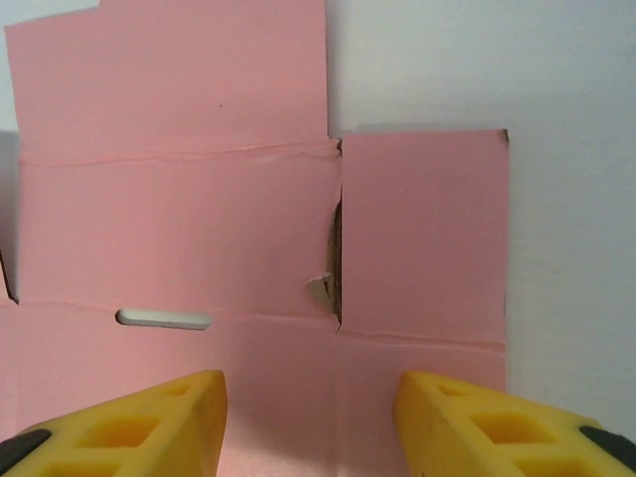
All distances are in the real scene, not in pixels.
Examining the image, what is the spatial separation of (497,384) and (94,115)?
119 millimetres

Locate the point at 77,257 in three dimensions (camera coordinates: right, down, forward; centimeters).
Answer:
(-6.7, 0.5, 10.6)

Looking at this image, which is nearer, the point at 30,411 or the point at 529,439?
the point at 529,439

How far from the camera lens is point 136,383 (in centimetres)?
10.3

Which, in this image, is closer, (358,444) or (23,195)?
(358,444)

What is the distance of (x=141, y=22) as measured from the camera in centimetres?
9.9

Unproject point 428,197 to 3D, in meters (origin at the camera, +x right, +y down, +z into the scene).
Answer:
(0.023, -0.009, 0.082)

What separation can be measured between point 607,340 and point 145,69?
0.407 feet

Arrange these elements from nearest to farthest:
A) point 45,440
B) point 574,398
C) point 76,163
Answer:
point 45,440 → point 574,398 → point 76,163

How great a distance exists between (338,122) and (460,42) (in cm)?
3.3

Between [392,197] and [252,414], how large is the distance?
6.3cm

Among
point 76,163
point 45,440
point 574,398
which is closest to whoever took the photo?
point 45,440

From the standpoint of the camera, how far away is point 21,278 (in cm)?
11.1

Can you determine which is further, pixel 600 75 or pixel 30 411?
pixel 30 411

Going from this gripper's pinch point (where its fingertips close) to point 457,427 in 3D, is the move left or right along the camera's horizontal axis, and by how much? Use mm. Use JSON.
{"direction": "right", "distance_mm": 23}

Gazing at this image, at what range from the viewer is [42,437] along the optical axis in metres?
0.062

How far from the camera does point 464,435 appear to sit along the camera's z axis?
6.4 centimetres

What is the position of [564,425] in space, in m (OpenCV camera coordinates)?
(0.042, 0.032, 0.066)

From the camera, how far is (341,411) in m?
0.091

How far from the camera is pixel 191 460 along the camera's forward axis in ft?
0.225

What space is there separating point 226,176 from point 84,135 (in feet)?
0.149

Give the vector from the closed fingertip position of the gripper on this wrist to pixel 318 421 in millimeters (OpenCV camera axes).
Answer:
(-1, 8, -1)

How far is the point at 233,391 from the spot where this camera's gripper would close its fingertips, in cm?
2.3

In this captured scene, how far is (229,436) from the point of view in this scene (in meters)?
0.097

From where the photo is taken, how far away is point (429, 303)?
0.083m

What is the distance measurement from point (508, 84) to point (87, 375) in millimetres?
128
